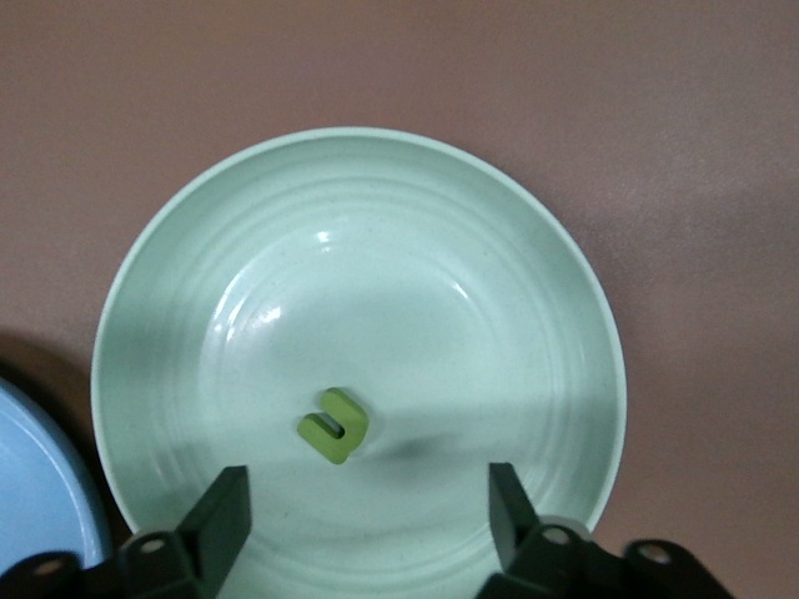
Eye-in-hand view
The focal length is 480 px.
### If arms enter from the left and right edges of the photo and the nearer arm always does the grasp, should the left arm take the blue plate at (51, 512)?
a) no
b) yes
b) yes

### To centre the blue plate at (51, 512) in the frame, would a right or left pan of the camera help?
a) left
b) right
a) left

